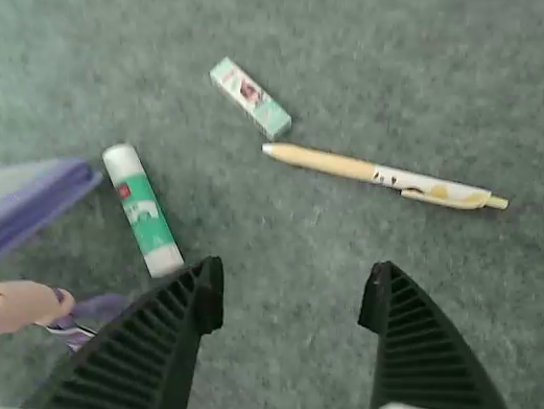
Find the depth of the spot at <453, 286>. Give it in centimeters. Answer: The camera is 27.2 cm from the spot at <453, 286>.
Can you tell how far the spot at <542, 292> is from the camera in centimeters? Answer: It's about 26.8 cm away.
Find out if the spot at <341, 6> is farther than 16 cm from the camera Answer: yes
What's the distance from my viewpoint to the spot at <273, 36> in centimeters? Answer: That's 32.8 cm.
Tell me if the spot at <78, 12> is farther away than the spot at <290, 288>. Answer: yes
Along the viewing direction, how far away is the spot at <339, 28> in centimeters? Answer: Depth: 32.7 cm.
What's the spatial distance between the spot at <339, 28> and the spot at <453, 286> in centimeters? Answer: About 18.6 cm.
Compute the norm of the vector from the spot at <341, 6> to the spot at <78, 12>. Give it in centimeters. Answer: Estimated: 19.3 cm.
